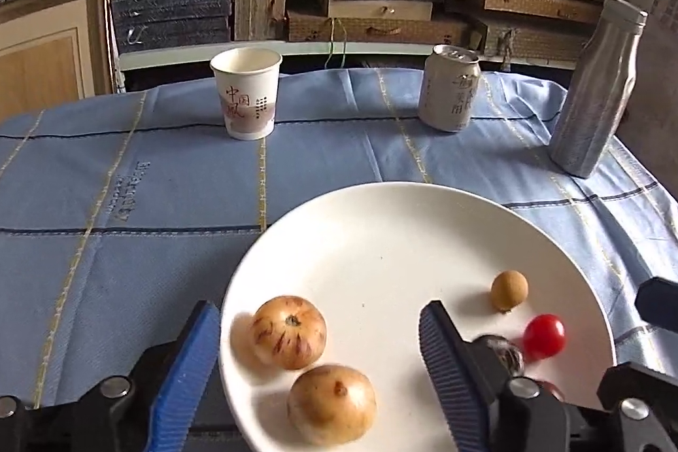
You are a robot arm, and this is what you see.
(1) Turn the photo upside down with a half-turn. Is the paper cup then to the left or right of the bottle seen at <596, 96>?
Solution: Right.
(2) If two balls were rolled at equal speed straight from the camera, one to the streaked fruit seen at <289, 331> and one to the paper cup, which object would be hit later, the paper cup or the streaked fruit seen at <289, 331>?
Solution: The paper cup.
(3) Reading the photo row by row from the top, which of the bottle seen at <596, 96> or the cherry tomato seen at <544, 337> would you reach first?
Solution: The bottle.
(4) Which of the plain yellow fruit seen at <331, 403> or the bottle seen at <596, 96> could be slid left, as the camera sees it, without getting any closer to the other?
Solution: The plain yellow fruit.
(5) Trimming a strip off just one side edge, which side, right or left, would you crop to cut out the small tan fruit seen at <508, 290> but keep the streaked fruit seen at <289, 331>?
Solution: Right.
